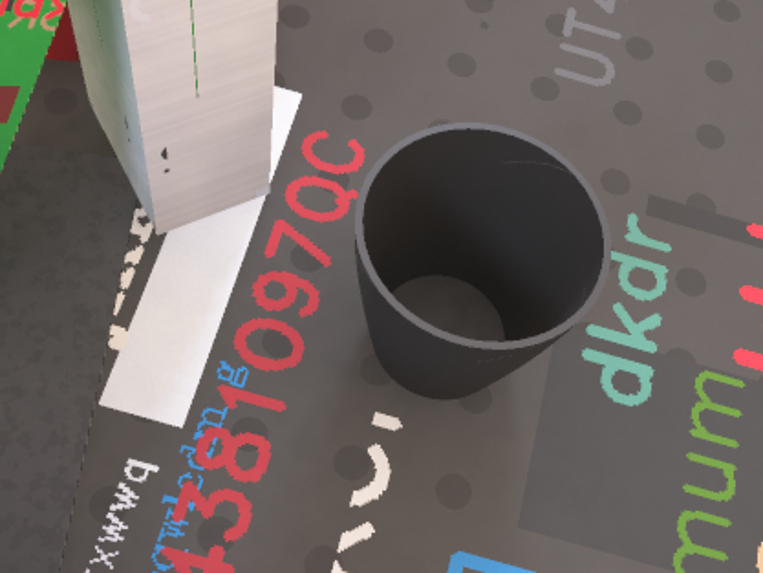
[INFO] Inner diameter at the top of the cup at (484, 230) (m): 0.056 m
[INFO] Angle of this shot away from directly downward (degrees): 29°
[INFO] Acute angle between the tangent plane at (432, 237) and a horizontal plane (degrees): 78°
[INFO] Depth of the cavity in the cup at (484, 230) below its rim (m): 0.055 m
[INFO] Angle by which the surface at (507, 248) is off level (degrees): 78°
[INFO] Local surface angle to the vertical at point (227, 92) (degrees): 0°
